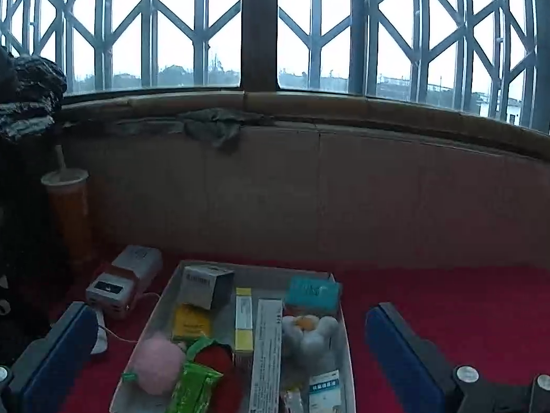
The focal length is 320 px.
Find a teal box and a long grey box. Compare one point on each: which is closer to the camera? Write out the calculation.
Teal box: at (311, 293), depth ≈ 43.8 cm
Long grey box: at (265, 377), depth ≈ 30.6 cm
Comparison: 30.6 < 43.8
Answer: long grey box
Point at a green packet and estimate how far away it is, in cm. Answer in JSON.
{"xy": [190, 399], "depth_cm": 30.7}
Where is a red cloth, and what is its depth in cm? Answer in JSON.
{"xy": [472, 319], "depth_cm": 43.4}
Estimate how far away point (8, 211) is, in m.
0.429
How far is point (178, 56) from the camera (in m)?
0.713
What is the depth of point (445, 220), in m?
0.556
